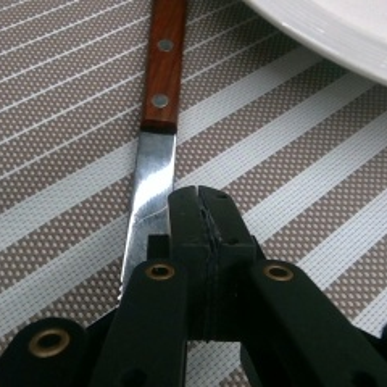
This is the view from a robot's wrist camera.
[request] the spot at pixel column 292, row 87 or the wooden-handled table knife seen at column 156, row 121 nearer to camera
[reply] wooden-handled table knife seen at column 156, row 121
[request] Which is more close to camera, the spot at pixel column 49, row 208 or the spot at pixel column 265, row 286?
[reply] spot at pixel column 265, row 286
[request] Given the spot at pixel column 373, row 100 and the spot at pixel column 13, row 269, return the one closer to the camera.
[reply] spot at pixel column 13, row 269
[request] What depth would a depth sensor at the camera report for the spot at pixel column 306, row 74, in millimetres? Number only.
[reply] 149
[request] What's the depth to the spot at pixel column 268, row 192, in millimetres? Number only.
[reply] 124
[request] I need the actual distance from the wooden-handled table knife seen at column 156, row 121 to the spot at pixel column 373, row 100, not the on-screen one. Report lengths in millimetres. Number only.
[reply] 90
